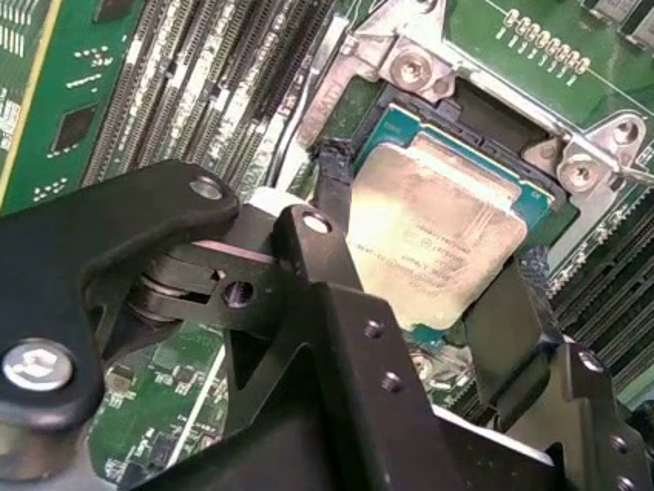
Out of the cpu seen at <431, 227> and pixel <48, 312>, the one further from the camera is the cpu seen at <431, 227>.
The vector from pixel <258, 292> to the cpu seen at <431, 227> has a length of 5 cm.
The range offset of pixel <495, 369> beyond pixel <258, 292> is 3 cm.
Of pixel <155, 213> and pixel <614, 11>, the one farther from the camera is pixel <614, 11>.
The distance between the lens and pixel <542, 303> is 13 cm.
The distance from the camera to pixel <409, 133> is 14 cm.
